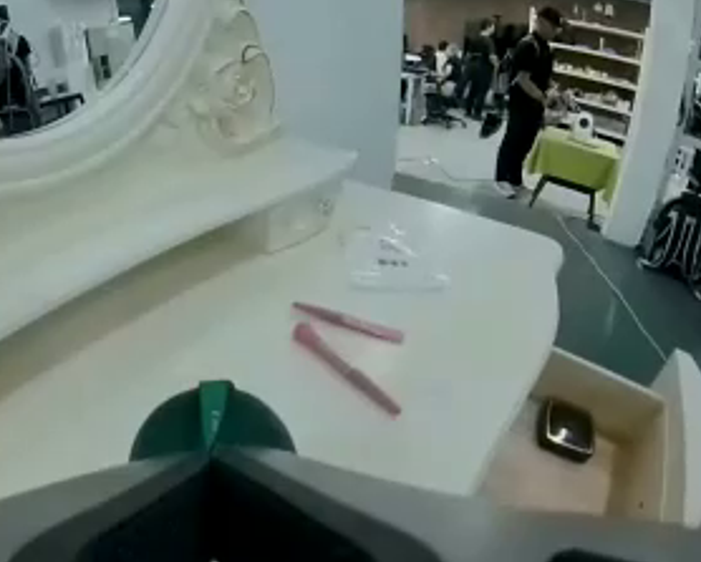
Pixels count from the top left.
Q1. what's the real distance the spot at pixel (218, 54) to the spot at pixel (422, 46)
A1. 564.6 cm.

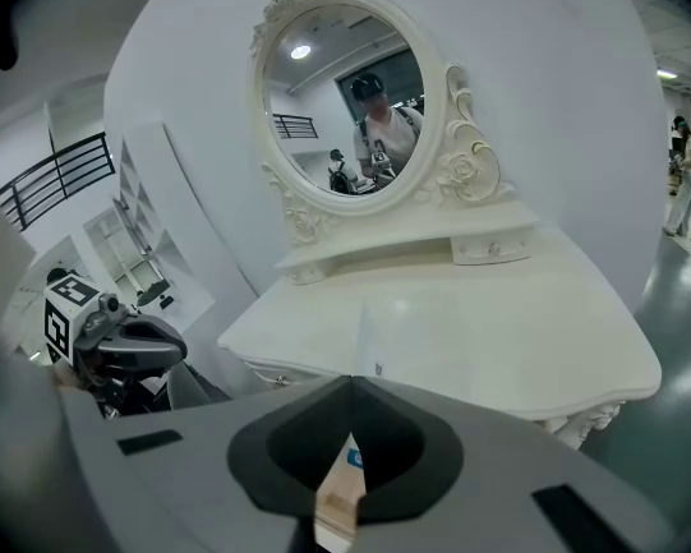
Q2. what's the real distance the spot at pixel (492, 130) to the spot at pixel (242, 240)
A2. 113.5 cm.

